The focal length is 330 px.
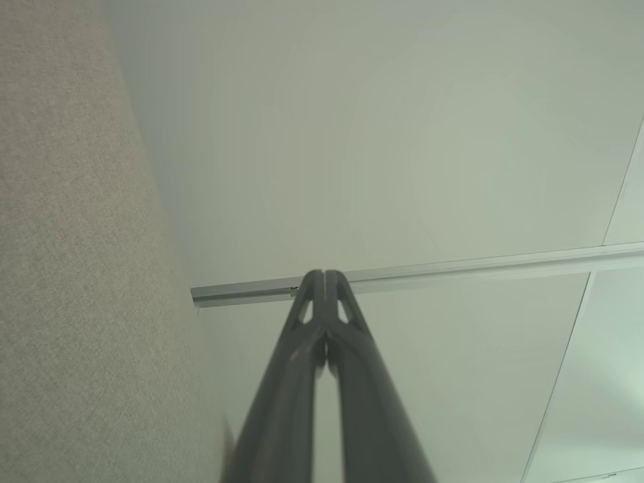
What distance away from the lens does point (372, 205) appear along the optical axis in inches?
23.53

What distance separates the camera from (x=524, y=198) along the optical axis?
59.6cm

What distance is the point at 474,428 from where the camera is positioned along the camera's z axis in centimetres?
89.1

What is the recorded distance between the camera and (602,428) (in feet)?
2.934

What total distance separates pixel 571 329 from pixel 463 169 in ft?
1.655

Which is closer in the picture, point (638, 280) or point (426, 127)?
point (426, 127)

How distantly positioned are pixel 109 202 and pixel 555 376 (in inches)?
39.63

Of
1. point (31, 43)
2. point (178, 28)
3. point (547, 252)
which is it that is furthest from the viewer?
point (547, 252)

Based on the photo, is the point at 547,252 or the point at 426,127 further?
the point at 547,252

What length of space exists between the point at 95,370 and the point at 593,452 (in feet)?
4.295

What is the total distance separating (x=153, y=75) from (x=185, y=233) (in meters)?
0.281

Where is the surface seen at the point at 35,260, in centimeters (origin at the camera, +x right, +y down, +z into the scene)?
(-15.6, 1.1, 17.9)

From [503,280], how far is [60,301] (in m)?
0.728

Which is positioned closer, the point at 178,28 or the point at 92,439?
the point at 92,439

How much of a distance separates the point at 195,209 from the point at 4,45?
45.8 centimetres

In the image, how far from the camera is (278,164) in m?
0.565

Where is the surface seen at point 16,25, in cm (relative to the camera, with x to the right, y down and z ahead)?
(-17.0, -12.0, 17.4)

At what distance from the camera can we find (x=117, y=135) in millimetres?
273

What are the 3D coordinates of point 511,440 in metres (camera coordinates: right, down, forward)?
(0.537, 0.566, 0.921)

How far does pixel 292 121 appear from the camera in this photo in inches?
21.00

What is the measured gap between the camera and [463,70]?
19.66 inches

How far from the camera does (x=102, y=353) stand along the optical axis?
0.758 ft

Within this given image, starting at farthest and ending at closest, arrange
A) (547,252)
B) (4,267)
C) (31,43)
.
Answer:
(547,252) > (31,43) > (4,267)
